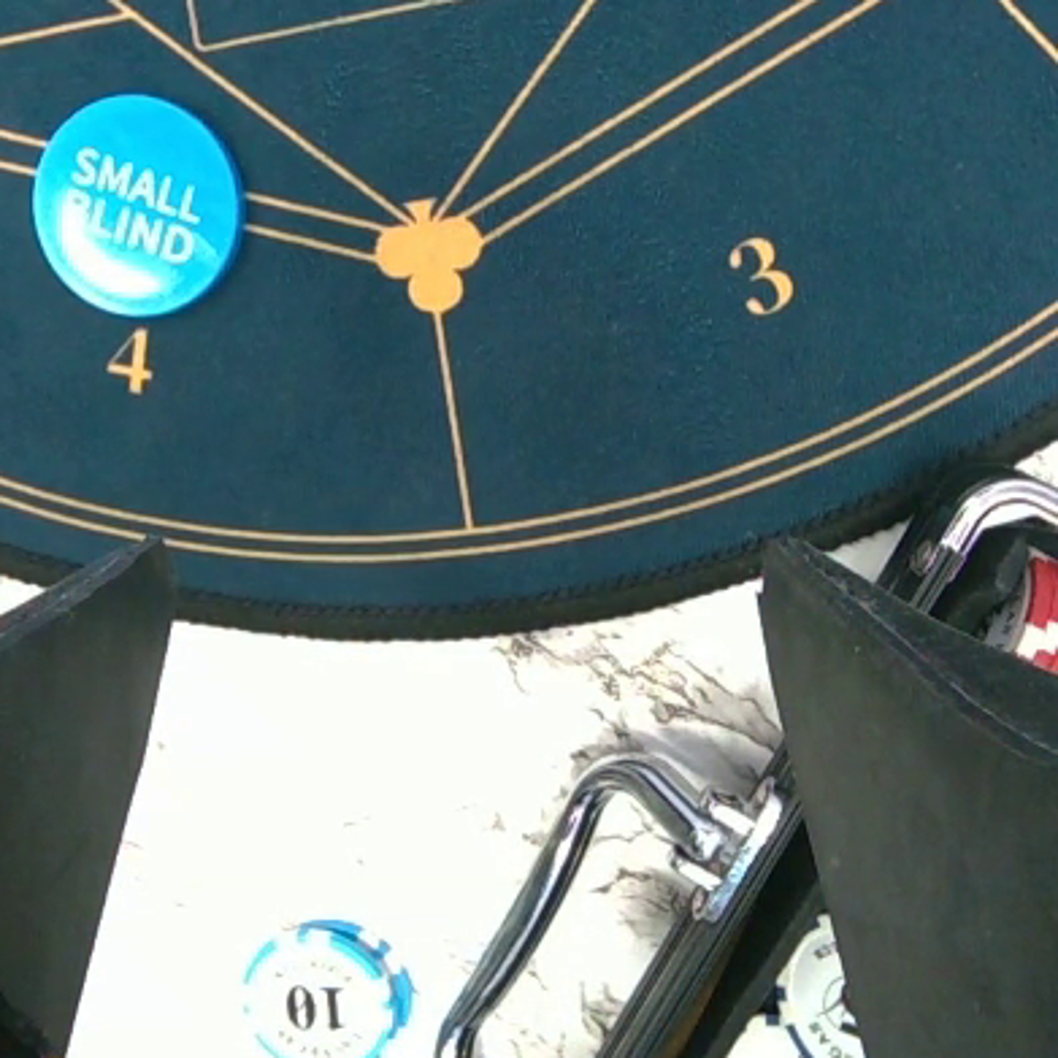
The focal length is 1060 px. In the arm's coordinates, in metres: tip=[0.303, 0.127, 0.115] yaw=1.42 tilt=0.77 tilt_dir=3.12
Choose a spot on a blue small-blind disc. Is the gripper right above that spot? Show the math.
Blue small-blind disc: pixel (136, 190)
Going straight down, the gripper lands at: (534, 468)
Error right in the image ~ -0.089 m
Error up in the image ~ 0.065 m
Image right, in the arm's axes = (cos(yaw), sin(yaw)) = (cos(1.42), sin(1.42)) = (0.150, 0.989)
Image up, in the arm's axes = (-sin(yaw), cos(yaw)) = (-0.989, 0.150)
Move = error right * image right + error up * image up = -0.089 * (0.150, 0.989) + 0.065 * (-0.989, 0.150) = (-0.078, -0.078) m
New position = tip + move = (0.303, 0.127) + (-0.078, -0.078) = (0.225, 0.049) m
Length of the move = sqrt((-0.078)**2 + (-0.078)**2) = 0.110 m
Lined up (within 0.02 m)? 0.110 >= 0.02, so no
